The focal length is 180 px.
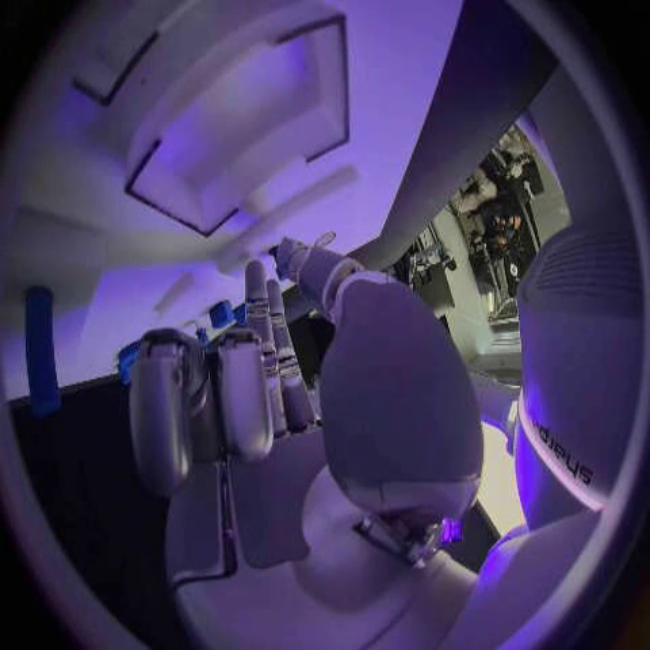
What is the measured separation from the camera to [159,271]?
87 millimetres

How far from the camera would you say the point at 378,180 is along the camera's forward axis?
12.0cm

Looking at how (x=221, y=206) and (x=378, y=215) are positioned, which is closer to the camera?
(x=221, y=206)

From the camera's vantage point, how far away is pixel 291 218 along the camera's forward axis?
111 millimetres

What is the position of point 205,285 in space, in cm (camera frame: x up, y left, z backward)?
(2.5, 9.1, -12.8)

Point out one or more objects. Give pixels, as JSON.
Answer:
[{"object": "board", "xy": [205, 122]}]

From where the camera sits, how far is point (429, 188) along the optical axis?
0.174 m

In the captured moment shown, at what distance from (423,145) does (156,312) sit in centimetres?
24.0

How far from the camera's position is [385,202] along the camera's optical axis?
0.161 meters

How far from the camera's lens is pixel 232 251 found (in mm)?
112

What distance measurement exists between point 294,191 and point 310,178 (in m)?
0.011

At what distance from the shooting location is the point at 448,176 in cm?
15.8

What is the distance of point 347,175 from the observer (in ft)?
0.323

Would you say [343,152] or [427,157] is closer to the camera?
[343,152]

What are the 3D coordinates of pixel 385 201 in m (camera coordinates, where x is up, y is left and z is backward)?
(0.097, -0.064, -0.158)

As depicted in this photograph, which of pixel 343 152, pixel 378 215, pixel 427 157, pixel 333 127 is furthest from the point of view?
pixel 378 215

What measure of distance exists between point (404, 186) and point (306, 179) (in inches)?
4.45
